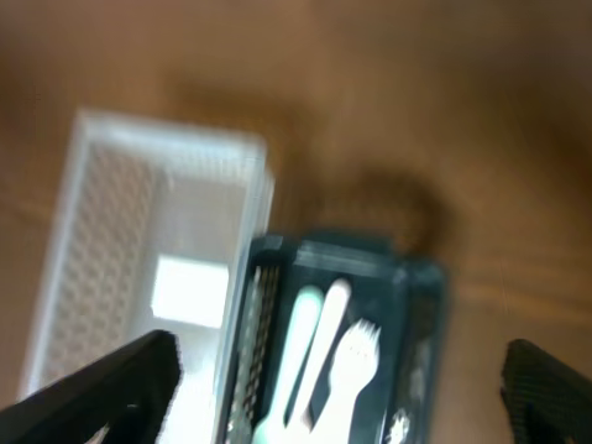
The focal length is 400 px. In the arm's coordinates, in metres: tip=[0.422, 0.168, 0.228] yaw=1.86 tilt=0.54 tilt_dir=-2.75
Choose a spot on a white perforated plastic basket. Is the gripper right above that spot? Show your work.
White perforated plastic basket: pixel (163, 204)
Going straight down, the gripper lands at: (354, 293)
Offset right in the picture: about -0.161 m
Offset up in the picture: about 0.071 m
Picture right, in the arm's axes = (cos(yaw), sin(yaw)) = (cos(1.86), sin(1.86)) = (-0.285, 0.958)
Picture up, in the arm's axes = (-sin(yaw), cos(yaw)) = (-0.958, -0.285)
Move = offset right * picture right + offset up * picture up = -0.161 * (-0.285, 0.958) + 0.071 * (-0.958, -0.285) = (-0.022, -0.174) m
Target = tip + move = (0.422, 0.168) + (-0.022, -0.174) = (0.400, -0.006) m
Distance to move = sqrt((-0.022)^2 + (-0.174)^2) = 0.175 m
Lined up (within 0.02 m)? 0.175 >= 0.02, so no
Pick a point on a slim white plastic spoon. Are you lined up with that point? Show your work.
Slim white plastic spoon: pixel (289, 369)
Going straight down, the gripper lands at: (354, 293)
Offset right in the picture: about -0.051 m
Offset up in the picture: about -0.060 m
Picture right, in the arm's axes = (cos(yaw), sin(yaw)) = (cos(1.86), sin(1.86)) = (-0.285, 0.958)
Picture up, in the arm's axes = (-sin(yaw), cos(yaw)) = (-0.958, -0.285)
Move = offset right * picture right + offset up * picture up = -0.051 * (-0.285, 0.958) + (-0.060) * (-0.958, -0.285) = (0.072, -0.032) m
Target = tip + move = (0.422, 0.168) + (0.072, -0.032) = (0.494, 0.136) m
Distance to move = sqrt(0.072^2 + (-0.032)^2) = 0.079 m
Lined up (within 0.02 m)? 0.079 >= 0.02, so no
